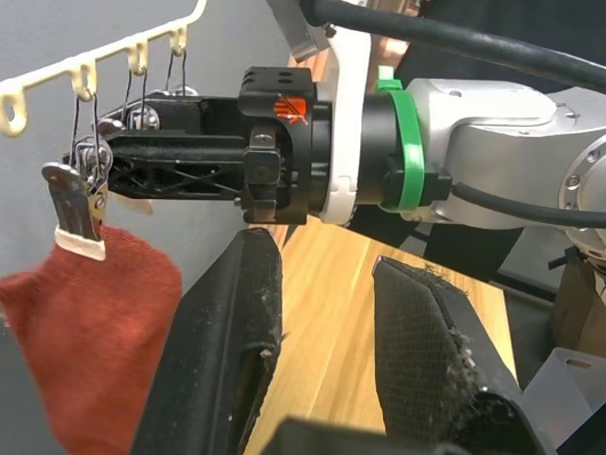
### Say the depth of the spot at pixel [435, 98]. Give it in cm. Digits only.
16.8

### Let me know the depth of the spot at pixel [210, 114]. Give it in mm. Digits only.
178

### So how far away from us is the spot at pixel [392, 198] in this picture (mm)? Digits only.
170

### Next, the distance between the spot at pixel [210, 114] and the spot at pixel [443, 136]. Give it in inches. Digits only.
3.5

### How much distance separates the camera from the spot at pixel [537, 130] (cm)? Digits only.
16.5

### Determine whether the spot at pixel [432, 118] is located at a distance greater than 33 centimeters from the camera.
No

